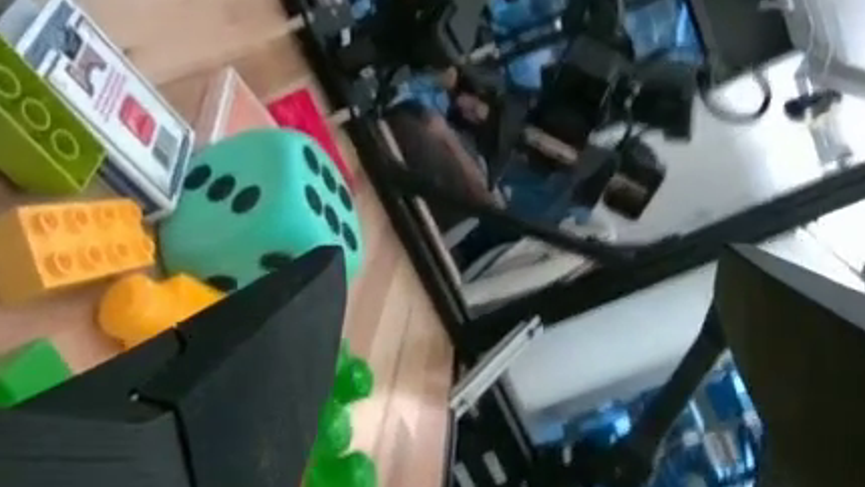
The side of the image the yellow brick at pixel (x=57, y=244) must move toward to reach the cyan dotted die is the right.
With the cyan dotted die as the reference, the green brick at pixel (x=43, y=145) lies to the left in the picture.
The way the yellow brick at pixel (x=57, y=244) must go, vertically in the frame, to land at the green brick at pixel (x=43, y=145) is up.
